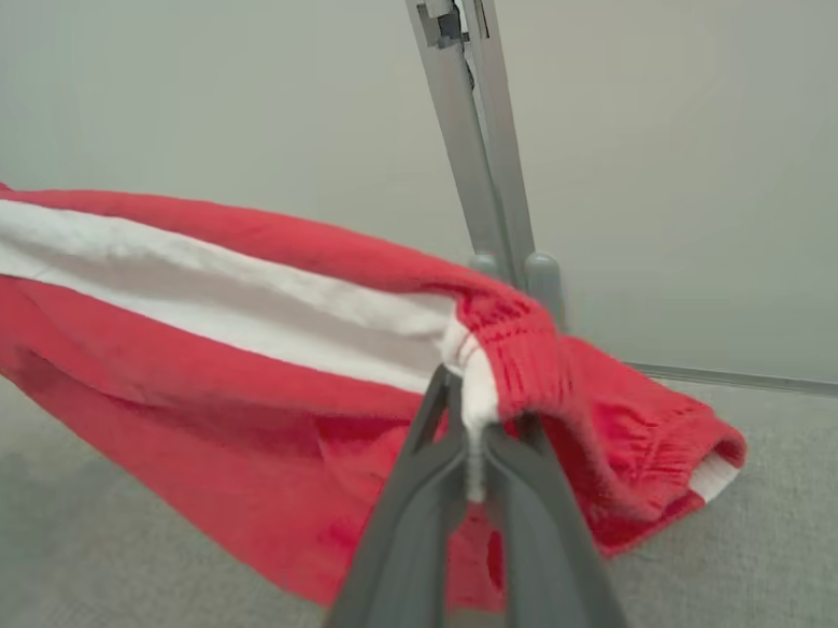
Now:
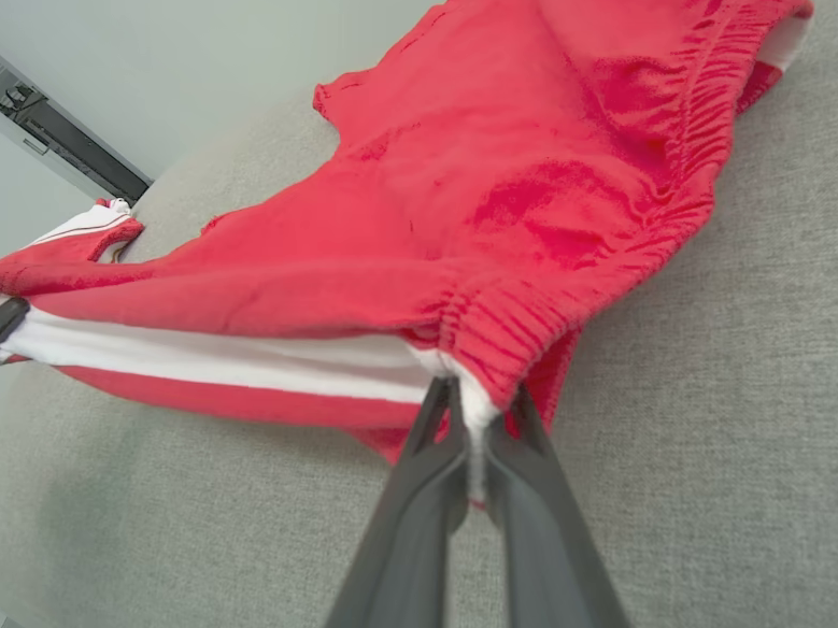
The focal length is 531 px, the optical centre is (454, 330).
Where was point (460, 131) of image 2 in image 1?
out of view
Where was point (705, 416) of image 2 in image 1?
out of view
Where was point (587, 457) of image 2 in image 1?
out of view
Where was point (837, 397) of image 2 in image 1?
out of view
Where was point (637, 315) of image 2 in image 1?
out of view
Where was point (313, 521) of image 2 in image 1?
out of view
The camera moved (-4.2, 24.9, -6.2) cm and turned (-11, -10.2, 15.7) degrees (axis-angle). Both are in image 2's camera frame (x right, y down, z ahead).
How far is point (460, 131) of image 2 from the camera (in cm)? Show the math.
Match in image 1: out of view, so can't triangulate
Depth ≈ 22.7 cm
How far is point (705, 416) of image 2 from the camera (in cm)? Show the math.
Match in image 1: out of view, so can't triangulate
Depth ≈ 14.2 cm
